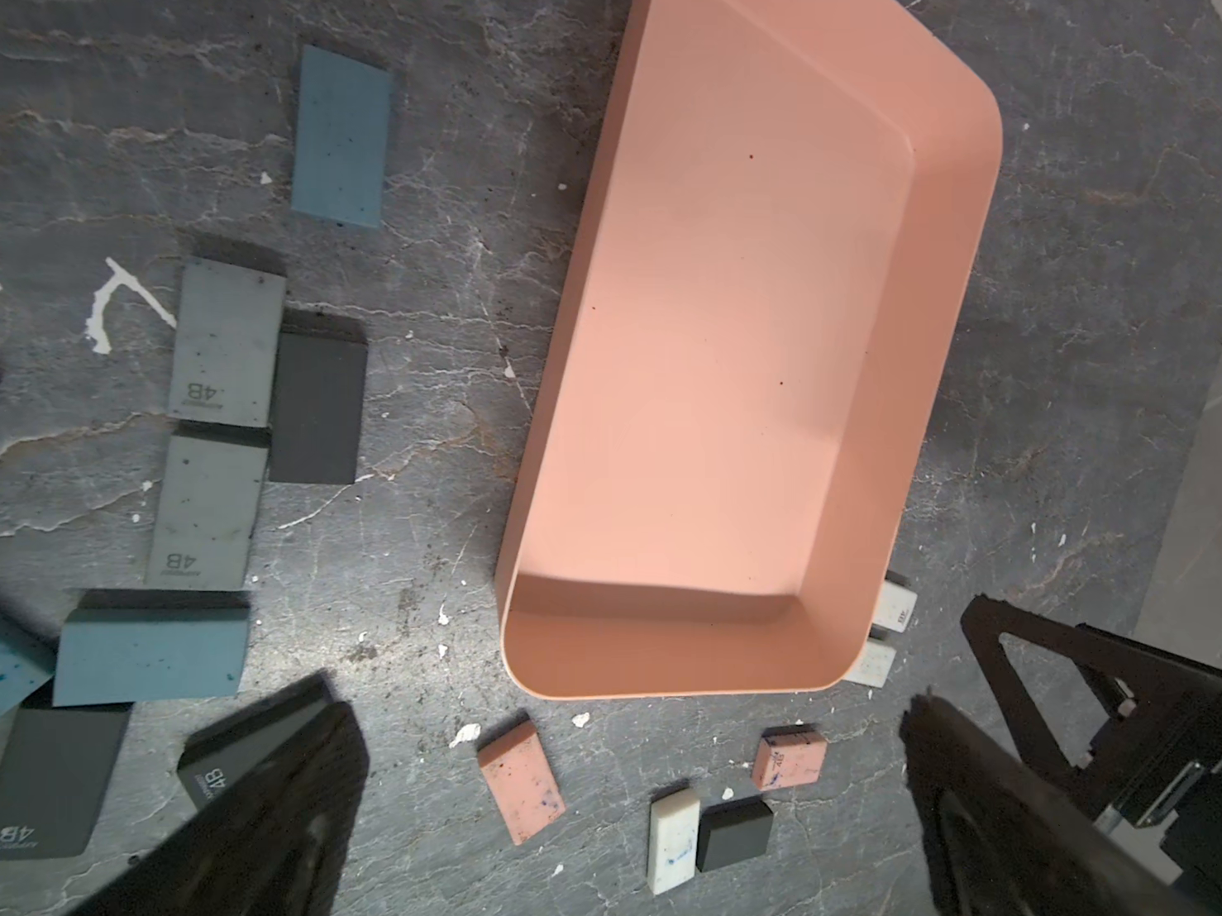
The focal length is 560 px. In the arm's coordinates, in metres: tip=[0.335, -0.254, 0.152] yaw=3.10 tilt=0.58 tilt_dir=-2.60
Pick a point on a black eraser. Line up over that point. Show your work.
Black eraser: pixel (51, 788)
Going straight down, the gripper lands at: (467, 513)
Gap right in the image ≈ -0.122 m
Gap up in the image ≈ -0.058 m
Image right, in the arm's axes = (cos(yaw), sin(yaw)) = (cos(3.10), sin(3.10)) = (-0.999, 0.042)
Image up, in the arm's axes = (-sin(yaw), cos(yaw)) = (-0.042, -0.999)
Move = gap right * image right + gap up * image up = -0.122 * (-0.999, 0.042) + (-0.058) * (-0.042, -0.999) = (0.124, 0.053) m
Target = tip + move = (0.335, -0.254) + (0.124, 0.053) = (0.459, -0.201) m
Distance to move = sqrt(0.124^2 + 0.053^2) = 0.135 m
Lined up before the move (within 0.02 m)? 0.135 >= 0.02, so no
